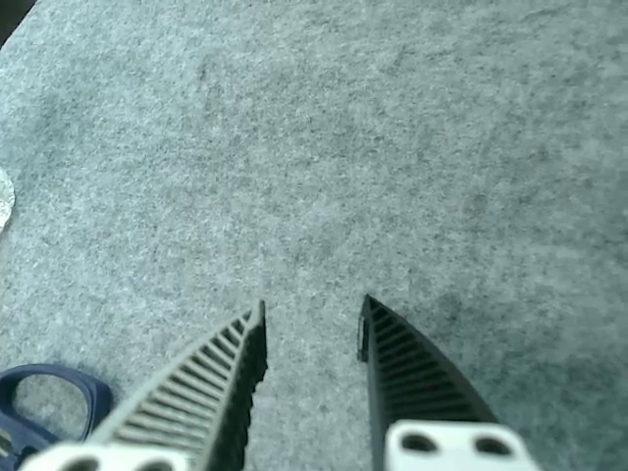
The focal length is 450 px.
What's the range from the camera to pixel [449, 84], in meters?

0.186m.

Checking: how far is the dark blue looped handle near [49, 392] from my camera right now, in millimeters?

204mm.

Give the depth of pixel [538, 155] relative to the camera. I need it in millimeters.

166mm.

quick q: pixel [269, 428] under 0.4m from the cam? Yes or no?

Yes.

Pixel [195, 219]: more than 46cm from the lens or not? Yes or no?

No.

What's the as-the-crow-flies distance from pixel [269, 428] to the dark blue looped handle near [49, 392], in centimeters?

10.9cm.

